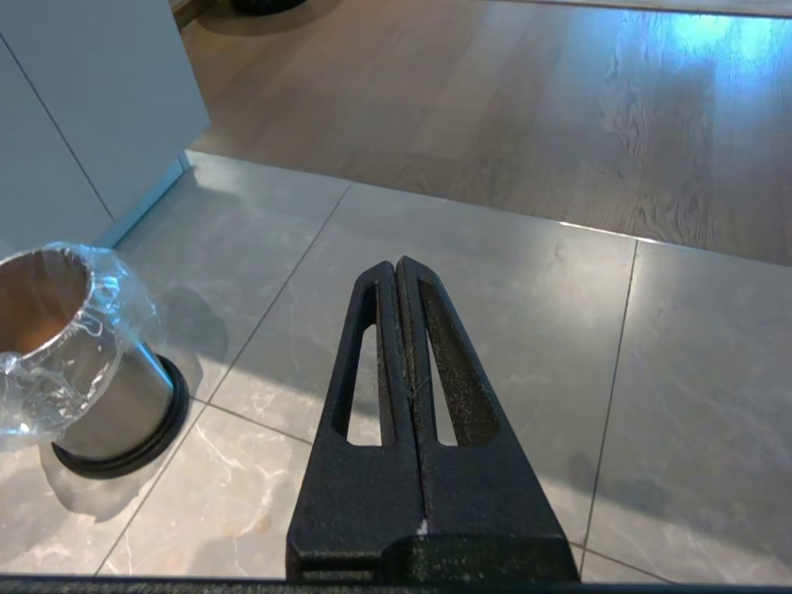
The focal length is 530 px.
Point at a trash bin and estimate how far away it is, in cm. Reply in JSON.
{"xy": [59, 374], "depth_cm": 60.6}
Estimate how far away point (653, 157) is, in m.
1.107
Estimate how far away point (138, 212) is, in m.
1.111
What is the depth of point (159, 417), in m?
0.809
